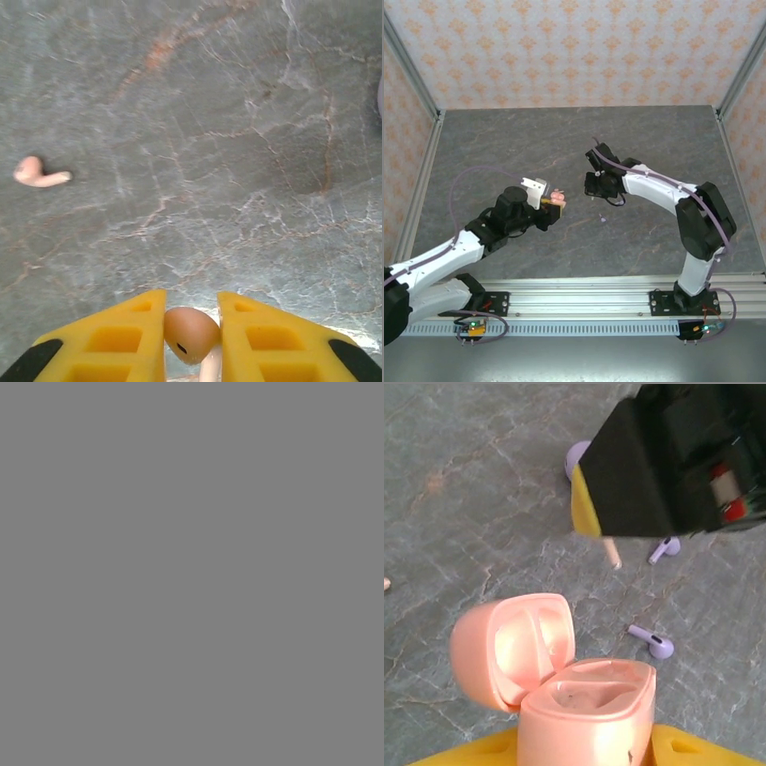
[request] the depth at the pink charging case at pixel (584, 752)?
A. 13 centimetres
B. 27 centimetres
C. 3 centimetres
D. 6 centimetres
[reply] D
